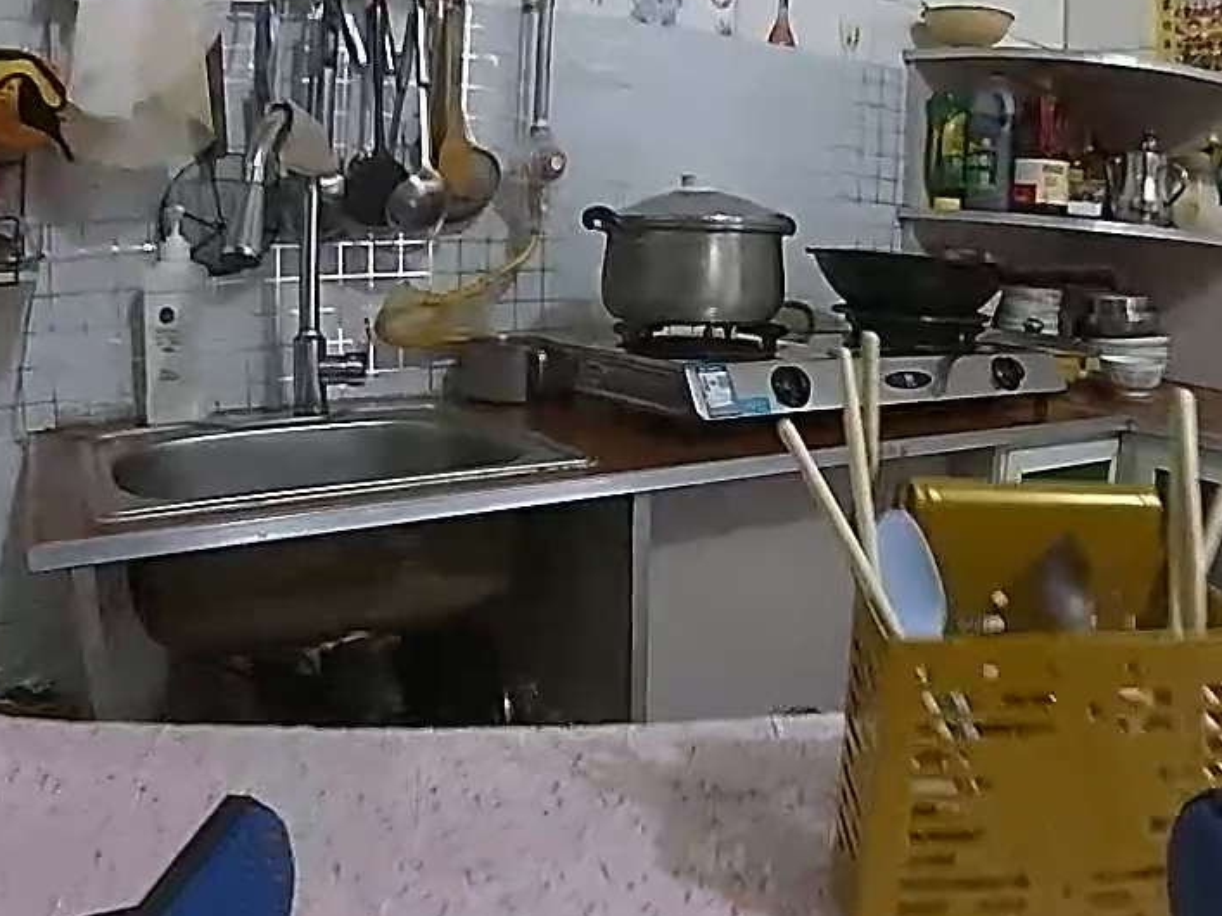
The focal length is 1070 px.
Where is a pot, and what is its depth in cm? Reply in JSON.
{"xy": [700, 260], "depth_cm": 132.5}
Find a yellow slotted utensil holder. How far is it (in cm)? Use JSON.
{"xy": [1051, 788], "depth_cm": 35.4}
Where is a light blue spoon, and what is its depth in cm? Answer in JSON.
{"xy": [911, 572], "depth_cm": 39.8}
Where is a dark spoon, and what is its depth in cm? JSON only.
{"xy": [1060, 591], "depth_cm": 40.0}
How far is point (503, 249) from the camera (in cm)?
154.8
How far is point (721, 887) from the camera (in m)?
0.411
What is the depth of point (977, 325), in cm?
159.6
